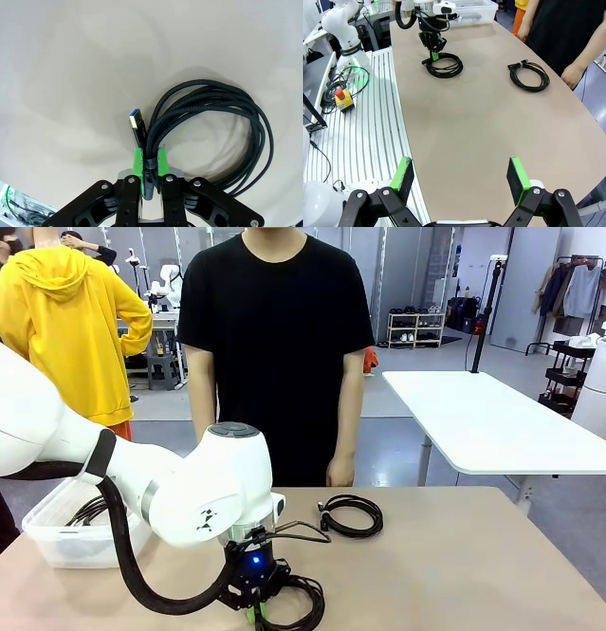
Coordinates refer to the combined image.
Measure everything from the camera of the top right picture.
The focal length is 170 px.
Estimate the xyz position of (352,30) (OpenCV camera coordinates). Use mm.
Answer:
(-519, -437, 665)

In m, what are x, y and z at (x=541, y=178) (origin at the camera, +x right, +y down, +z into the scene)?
(0.209, 0.148, 0.358)

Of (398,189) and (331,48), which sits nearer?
(398,189)

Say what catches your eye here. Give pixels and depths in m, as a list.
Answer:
- coil [444,65]: 0.603 m
- tan table [483,123]: 0.454 m

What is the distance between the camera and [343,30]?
617mm

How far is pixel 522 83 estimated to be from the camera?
1.804ft

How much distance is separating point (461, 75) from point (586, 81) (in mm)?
2411

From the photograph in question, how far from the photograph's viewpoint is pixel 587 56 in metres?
0.511

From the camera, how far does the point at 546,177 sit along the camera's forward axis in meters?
0.359

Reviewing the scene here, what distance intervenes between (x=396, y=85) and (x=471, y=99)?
0.419m

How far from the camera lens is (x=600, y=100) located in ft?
5.719

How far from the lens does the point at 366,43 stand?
205.8cm

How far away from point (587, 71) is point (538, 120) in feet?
8.763

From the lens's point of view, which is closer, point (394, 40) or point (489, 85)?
point (489, 85)

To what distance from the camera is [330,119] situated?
0.643 m

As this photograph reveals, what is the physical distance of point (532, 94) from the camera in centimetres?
52.2

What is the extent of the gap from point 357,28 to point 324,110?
6.147 ft
